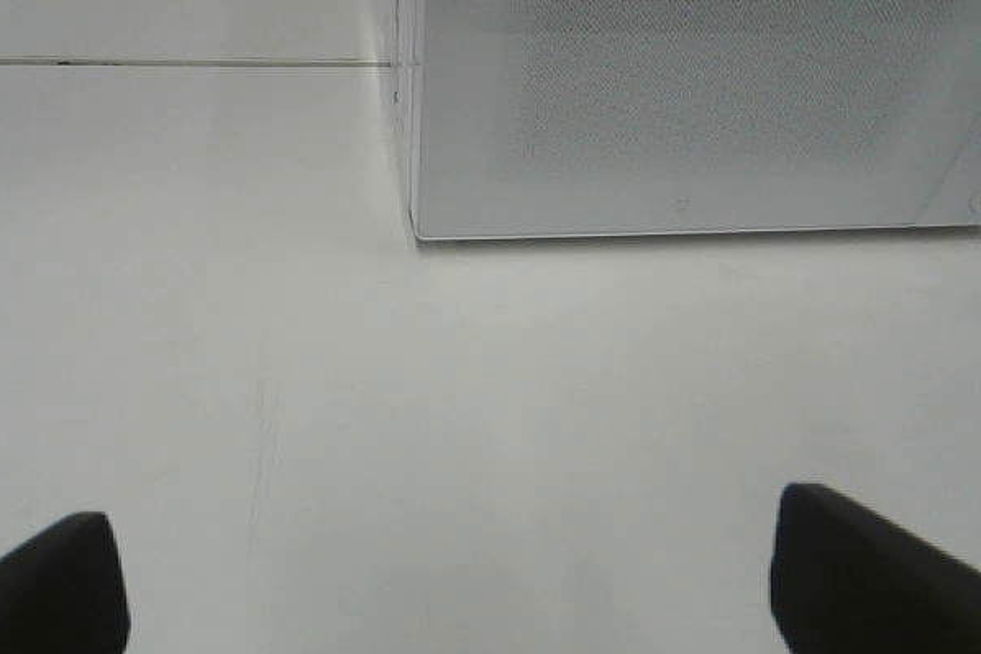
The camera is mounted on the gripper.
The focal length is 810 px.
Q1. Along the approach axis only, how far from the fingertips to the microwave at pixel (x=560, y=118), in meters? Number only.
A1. 0.387

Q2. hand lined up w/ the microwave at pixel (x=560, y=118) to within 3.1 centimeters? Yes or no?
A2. no

